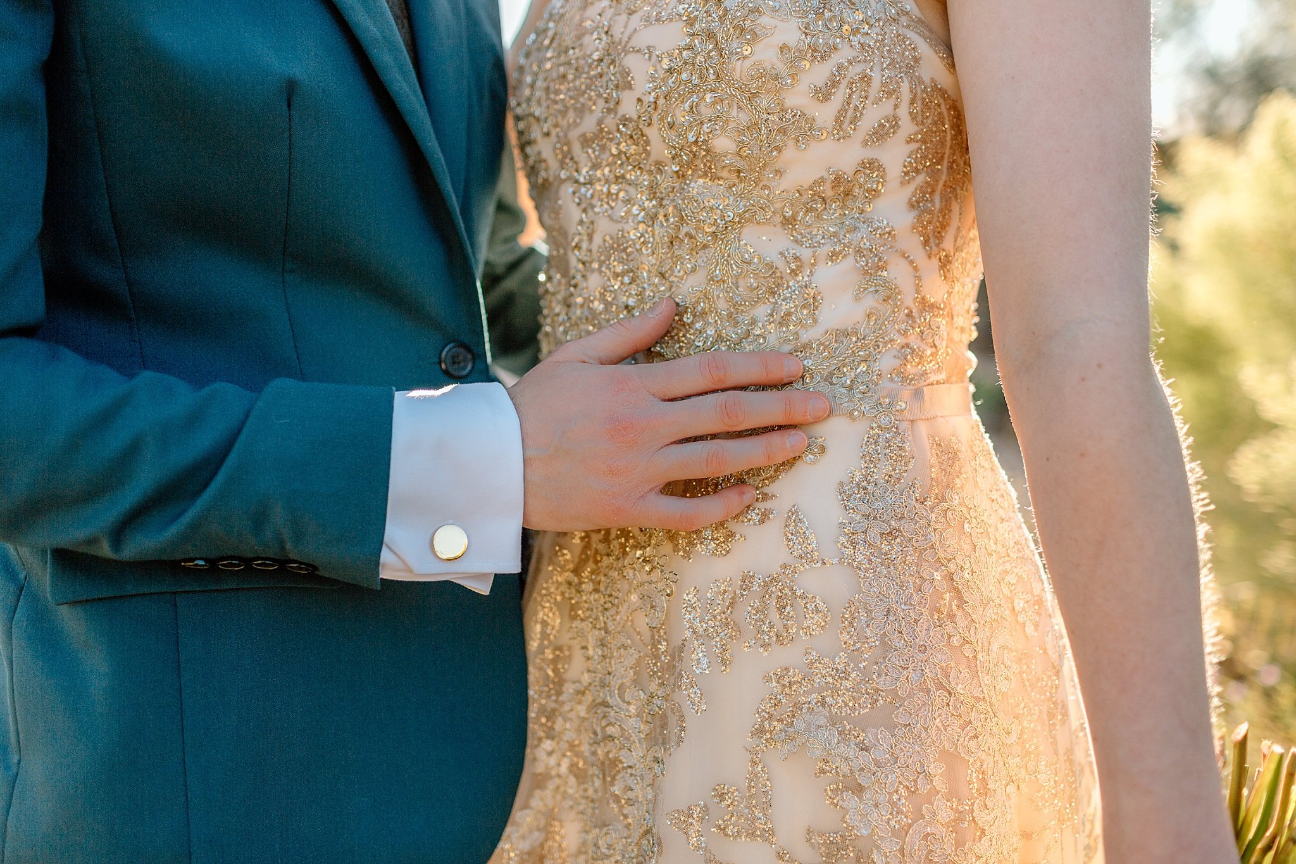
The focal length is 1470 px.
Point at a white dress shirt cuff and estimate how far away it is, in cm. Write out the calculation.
Location: (455, 485)
Opposite edges: (447, 578), (461, 386)
Apparent size = √((461 - 447)² + (578 - 386)²) = 193 px
Real size ≈ 11.0 cm
Distance = focal length × real size / apparent size = 1470 × 11.0 / 193 = 83.8 cm
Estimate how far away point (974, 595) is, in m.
0.88
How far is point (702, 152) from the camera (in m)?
0.90
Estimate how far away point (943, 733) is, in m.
0.85
